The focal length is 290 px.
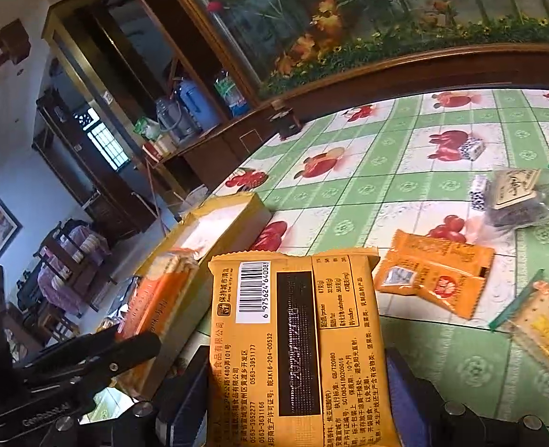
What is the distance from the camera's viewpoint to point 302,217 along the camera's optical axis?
0.361 m

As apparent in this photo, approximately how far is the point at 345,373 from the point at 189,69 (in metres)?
1.783

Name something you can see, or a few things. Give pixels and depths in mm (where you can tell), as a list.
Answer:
- green fruit-print tablecloth (384,185): 324 mm
- yellow packet (294,350): 97 mm
- orange sachet (436,275): 182 mm
- tray (218,223)

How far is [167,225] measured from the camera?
284.3 centimetres

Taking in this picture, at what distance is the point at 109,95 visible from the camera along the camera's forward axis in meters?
1.824

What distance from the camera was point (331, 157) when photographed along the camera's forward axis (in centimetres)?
45.7

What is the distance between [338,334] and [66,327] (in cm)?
371.6

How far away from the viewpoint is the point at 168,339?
0.271 meters

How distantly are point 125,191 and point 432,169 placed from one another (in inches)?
157.52

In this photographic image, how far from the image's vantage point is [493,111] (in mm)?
337

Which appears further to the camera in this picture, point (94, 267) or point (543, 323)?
point (94, 267)

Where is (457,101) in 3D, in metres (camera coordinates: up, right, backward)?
(0.234, 0.314, -0.411)

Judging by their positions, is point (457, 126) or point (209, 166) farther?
point (209, 166)

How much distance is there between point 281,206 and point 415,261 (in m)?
0.236

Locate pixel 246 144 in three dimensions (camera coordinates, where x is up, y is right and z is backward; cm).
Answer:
(44.8, -16.0, -160.4)

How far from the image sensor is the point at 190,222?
50.6cm

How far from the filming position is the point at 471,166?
27.2 centimetres

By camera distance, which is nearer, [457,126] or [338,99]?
[457,126]
